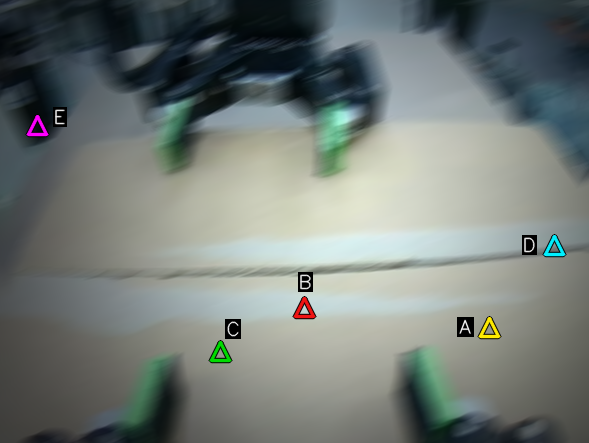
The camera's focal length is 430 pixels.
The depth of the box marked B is 18 centimetres.
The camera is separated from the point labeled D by 23 centimetres.
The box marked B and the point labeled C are 4 centimetres apart.
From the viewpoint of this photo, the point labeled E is 208 centimetres away.
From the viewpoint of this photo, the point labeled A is 16 centimetres away.
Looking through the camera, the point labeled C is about 16 centimetres away.
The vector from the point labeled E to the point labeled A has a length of 250 centimetres.
